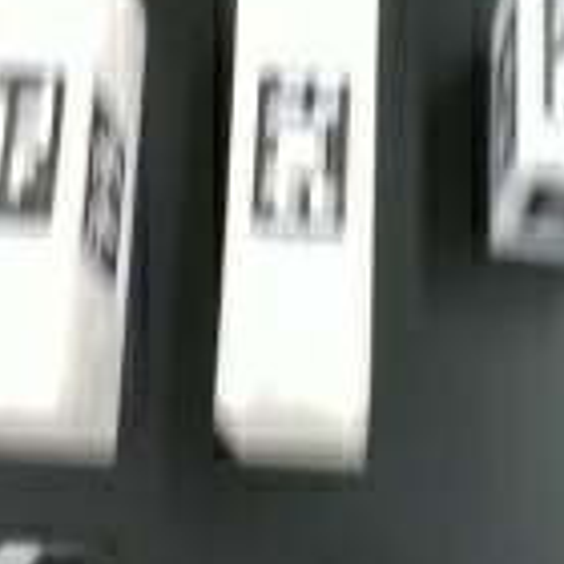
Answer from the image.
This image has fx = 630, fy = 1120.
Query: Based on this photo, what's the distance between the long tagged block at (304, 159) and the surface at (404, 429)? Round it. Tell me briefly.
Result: 0.05 m
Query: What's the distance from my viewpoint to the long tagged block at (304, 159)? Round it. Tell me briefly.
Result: Somewhere near 0.13 m.
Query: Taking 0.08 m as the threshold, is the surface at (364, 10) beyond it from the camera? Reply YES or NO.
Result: YES
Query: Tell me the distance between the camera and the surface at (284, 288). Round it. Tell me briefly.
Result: That's 0.13 m.
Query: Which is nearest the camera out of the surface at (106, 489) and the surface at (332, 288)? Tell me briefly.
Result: The surface at (332, 288).
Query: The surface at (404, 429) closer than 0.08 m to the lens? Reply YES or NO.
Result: NO
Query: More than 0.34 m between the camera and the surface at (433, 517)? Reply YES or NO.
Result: NO
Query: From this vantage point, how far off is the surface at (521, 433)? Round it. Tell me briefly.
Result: The camera is 0.15 m from the surface at (521, 433).
